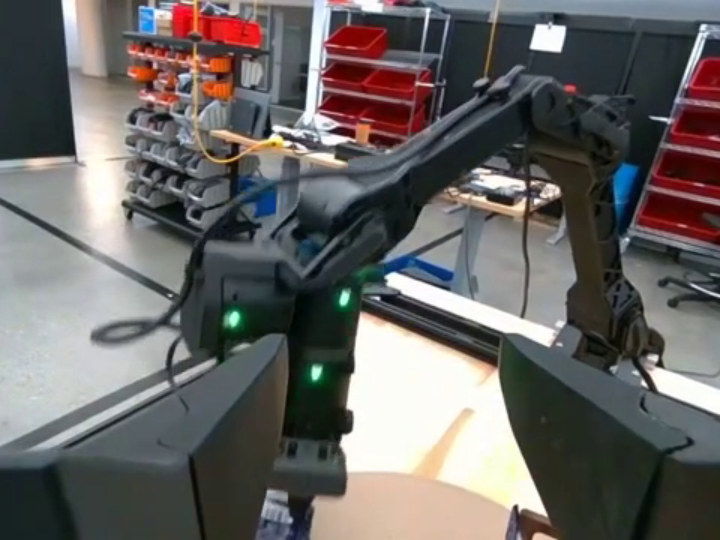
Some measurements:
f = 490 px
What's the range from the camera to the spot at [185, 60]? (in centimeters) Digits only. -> 276.3
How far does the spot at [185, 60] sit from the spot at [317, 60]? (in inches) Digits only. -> 105.9
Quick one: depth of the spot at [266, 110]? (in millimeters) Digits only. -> 2602
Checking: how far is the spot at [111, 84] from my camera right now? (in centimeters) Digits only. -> 518.5
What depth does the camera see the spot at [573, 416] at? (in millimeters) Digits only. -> 77
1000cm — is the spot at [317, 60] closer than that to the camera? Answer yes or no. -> Yes.
